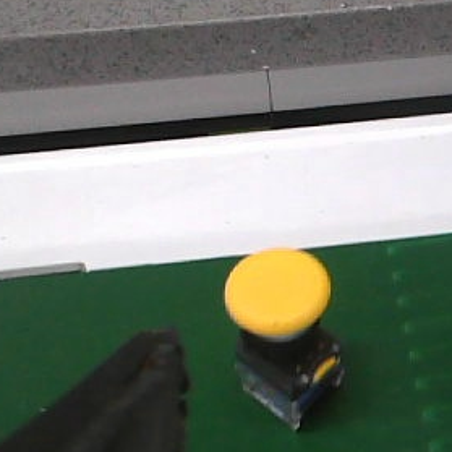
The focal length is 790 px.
The yellow button has a depth from the camera of 292 mm.
Width-wise, the yellow button comes in at 39 mm.
